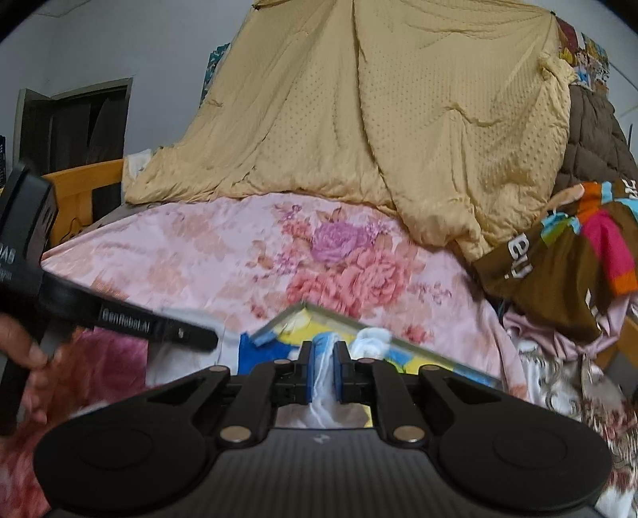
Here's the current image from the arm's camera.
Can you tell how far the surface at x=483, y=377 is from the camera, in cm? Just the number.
38.3
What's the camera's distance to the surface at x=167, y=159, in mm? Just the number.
683
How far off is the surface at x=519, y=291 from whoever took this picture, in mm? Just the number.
485
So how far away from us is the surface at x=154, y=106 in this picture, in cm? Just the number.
107.9
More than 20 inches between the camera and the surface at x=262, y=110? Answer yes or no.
Yes
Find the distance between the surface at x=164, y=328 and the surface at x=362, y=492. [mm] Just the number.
170
